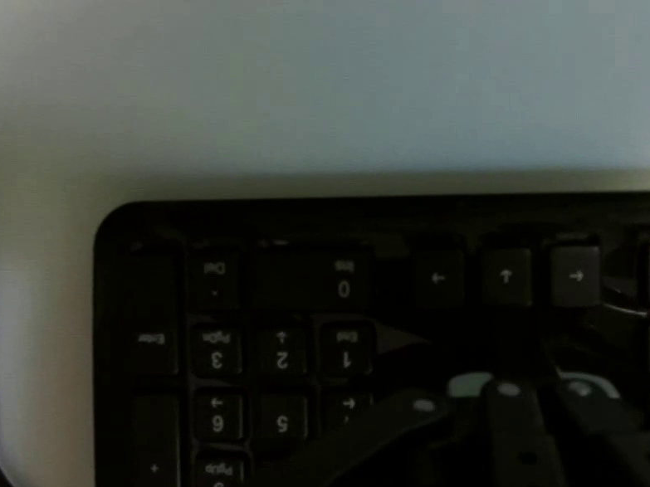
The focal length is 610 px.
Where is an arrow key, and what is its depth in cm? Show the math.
Position in the image: (506, 277)
Edges: (506, 248), (506, 304)
Apparent span = 304 - 248 = 56 px
Real span ~ 1.6 cm
Distance from the camera = focal length * real span / apparent span = 610 * 1.6 / 56 = 17.4 cm
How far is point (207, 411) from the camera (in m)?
0.178
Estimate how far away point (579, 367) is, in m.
0.172
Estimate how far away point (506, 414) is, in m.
0.117
